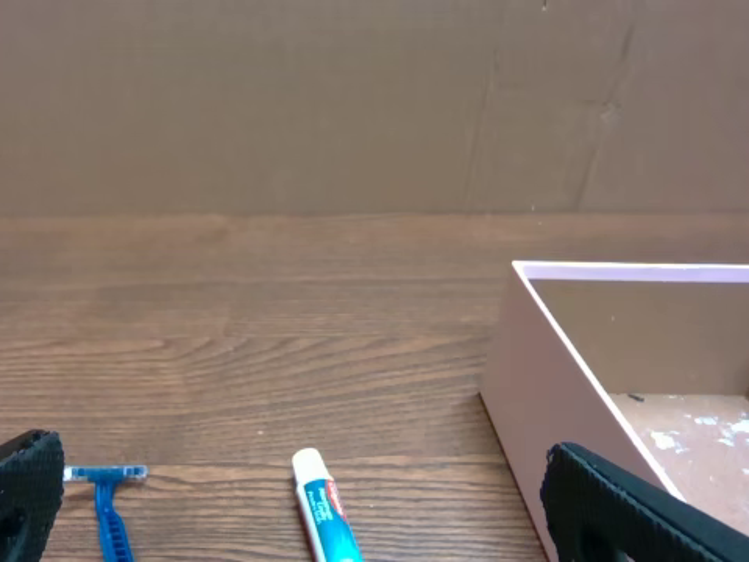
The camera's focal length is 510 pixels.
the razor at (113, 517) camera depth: 25.6 cm
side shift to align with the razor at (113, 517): 9.5 cm left
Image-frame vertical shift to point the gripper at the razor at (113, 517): Down
